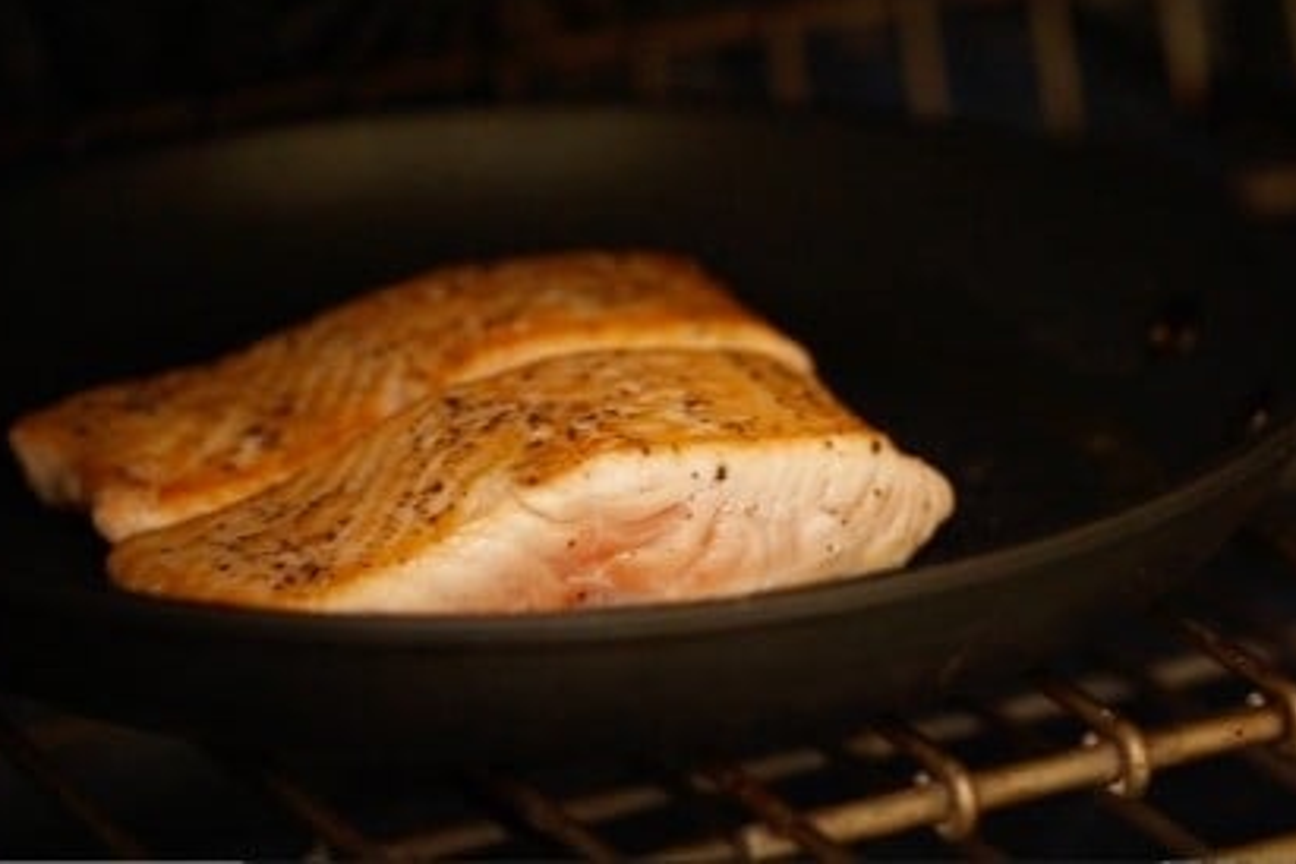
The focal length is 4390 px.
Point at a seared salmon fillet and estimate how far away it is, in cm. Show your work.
Position in the image: (569, 496)
Edges: (108, 559), (928, 465)
Size in pixels = √((928 − 108)² + (559 − 465)²) = 825 px
True size ≈ 13.5 cm
Depth = focal length × true size ÷ size in pixels = 4390 × 13.5 ÷ 825 = 71.8 cm
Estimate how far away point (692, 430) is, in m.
0.722
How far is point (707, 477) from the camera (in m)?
0.713
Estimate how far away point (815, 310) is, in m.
0.859
